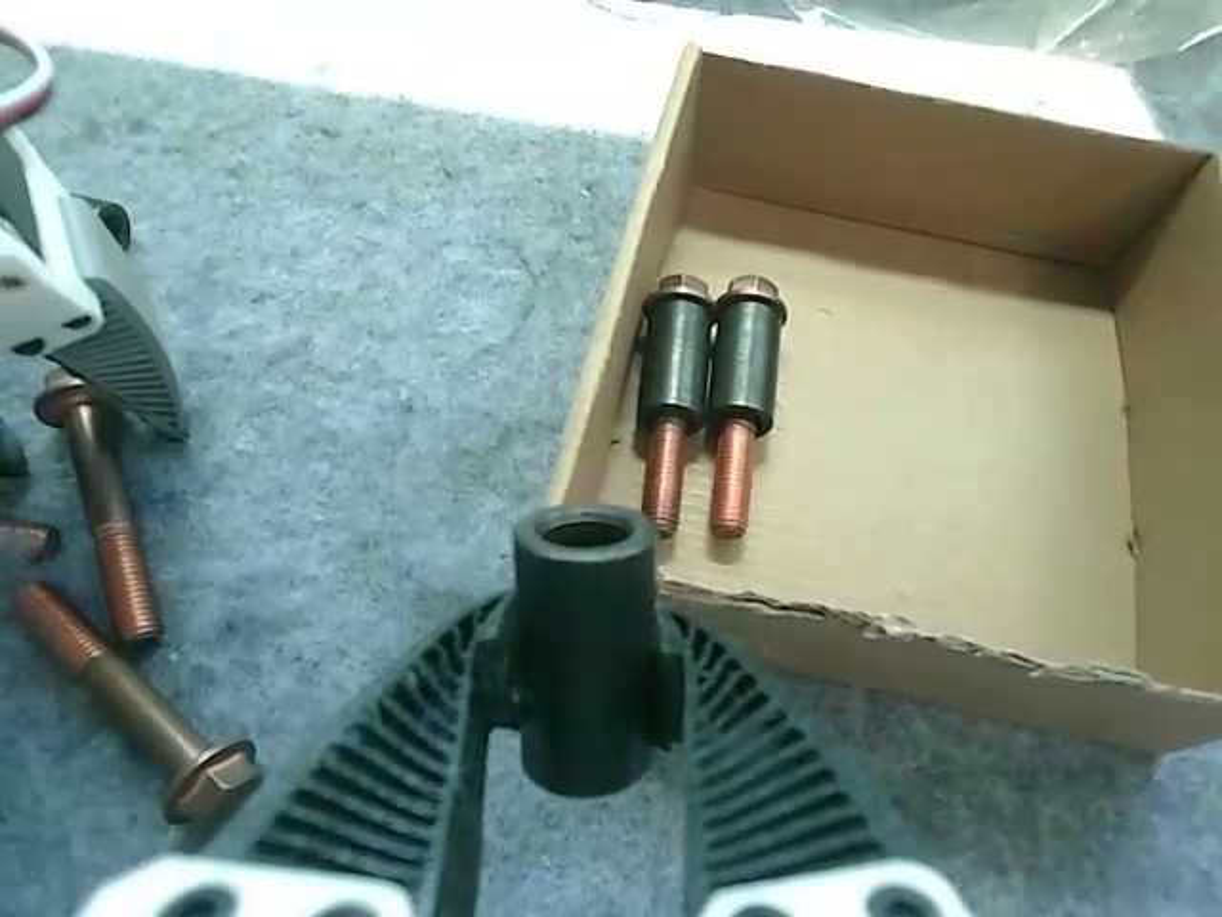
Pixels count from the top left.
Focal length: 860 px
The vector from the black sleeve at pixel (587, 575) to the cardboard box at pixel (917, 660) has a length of 101 millimeters.
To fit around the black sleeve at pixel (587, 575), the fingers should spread 22 millimeters.
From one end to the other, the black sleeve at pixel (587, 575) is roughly 38 millimeters.
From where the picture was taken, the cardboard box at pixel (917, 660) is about 176 millimeters away.
